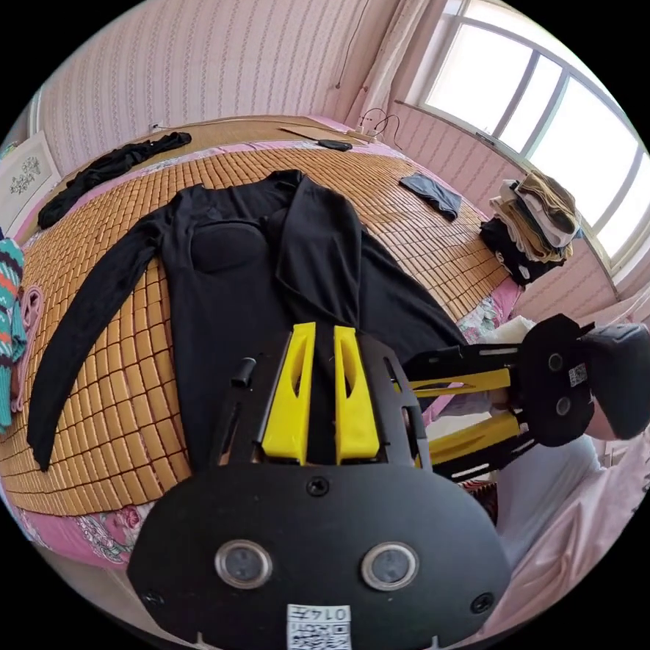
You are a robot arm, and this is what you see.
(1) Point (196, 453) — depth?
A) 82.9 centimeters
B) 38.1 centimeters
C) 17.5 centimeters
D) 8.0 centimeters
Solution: C
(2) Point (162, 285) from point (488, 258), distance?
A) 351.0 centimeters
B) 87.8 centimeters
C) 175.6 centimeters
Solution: B
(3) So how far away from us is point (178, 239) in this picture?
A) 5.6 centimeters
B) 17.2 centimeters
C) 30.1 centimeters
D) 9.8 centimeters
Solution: C
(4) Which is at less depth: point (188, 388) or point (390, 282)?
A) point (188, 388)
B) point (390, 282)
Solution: A
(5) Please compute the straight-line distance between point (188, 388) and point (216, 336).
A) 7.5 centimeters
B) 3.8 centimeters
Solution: A
